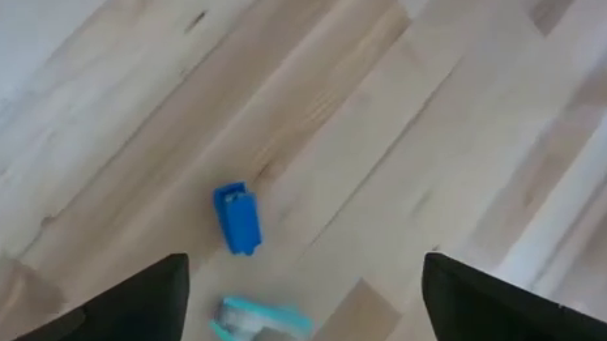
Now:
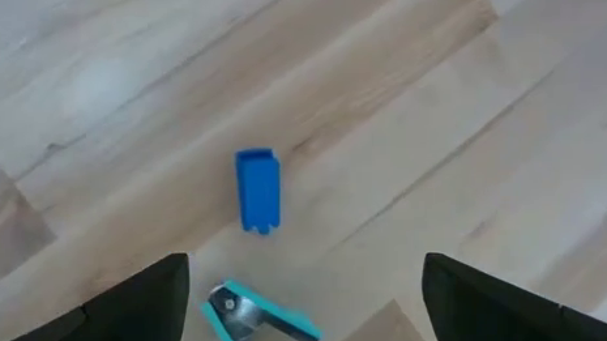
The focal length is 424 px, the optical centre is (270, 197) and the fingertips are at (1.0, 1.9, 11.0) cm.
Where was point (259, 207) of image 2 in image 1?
[243, 234]
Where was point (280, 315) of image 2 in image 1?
[273, 316]
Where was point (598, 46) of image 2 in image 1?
[493, 29]
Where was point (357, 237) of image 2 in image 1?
[324, 235]
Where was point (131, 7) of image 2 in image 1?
[89, 74]
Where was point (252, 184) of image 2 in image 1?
[234, 217]
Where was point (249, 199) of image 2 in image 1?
[233, 229]
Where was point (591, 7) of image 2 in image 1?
out of view
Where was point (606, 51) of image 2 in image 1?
[500, 32]
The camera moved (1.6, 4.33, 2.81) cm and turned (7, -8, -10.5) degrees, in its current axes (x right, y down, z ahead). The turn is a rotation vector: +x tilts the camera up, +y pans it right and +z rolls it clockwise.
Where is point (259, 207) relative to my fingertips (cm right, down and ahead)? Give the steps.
Same point in image 1: (243, 234)
Lens distortion: small
Corrected for the turn = (243, 234) rotated by (-7, 8, 10.5) degrees = (291, 287)
Parallax in y = 287 - 207 = 80 px
Pixels from centre = 287 - 197 = 90 px
Depth = (focal length * move down - pixels from centre * move ahead) / parallax = (424 * 4.33 - 90 * 2.81) / 80 = (1835.92 - 252.9) / 80 = 1583.02 / 80 = 19.8 cm
Right of the camera = (x - centre x) * depth / focal length = (259 - 270) * 19.8 / 424 = -0.5 cm
Down from the camera = (y - centre y) * depth / focal length = (207 - 197) * 19.8 / 424 = 0.5 cm
Offset = (right, down, depth) - fingertips = (-0.5, 0.5, 19.8) - (1.0, 1.9, 11.0) = (-1.5, -1.4, 8.8) cm
Between the fingers? no
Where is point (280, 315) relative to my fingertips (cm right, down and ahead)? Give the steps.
Same point in image 1: (273, 316)
Lens distortion: small
Corrected for the turn = (273, 316) rotated by (-7, 8, 10.5) degrees = (306, 379)
Parallax in y = 379 - 315 = 64 px
Pixels from centre = 379 - 197 = 182 px
Depth = (focal length * move down - pixels from centre * move ahead) / parallax = (424 * 4.33 - 182 * 2.81) / 64 = (1835.92 - 511.42) / 64 = 1324.5 / 64 = 20.7 cm
Right of the camera = (x - centre x) * depth / focal length = (280 - 270) * 20.7 / 424 = 0.5 cm
Down from the camera = (y - centre y) * depth / focal length = (315 - 197) * 20.7 / 424 = 5.8 cm
Offset = (right, down, depth) - fingertips = (0.5, 5.8, 20.7) - (1.0, 1.9, 11.0) = (-0.5, 3.9, 9.7) cm
Between the fingers? no
